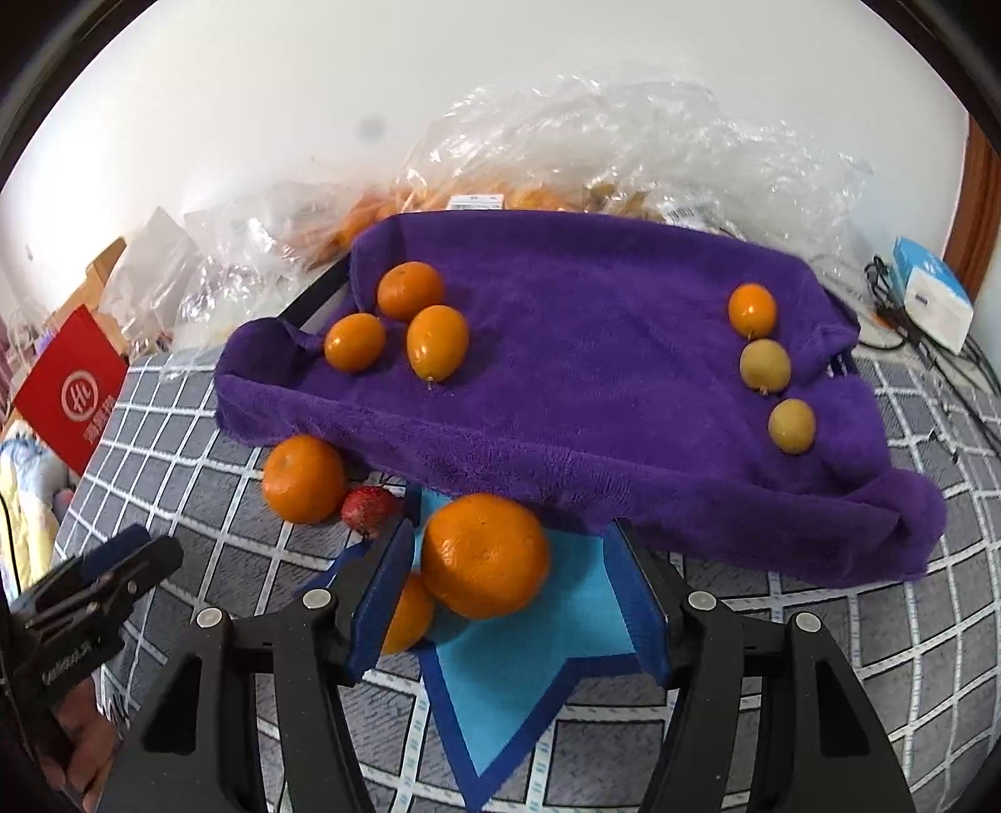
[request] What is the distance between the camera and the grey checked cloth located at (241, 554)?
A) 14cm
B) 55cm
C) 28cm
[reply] A
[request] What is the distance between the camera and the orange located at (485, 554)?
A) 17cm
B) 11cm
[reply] B
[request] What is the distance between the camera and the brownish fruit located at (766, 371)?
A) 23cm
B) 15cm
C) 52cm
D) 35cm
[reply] B
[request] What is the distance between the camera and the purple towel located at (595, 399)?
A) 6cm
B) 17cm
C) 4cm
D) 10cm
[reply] B
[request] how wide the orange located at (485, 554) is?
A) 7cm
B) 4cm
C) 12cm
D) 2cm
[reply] B
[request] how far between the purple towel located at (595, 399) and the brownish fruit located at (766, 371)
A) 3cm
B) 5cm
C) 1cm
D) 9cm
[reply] D
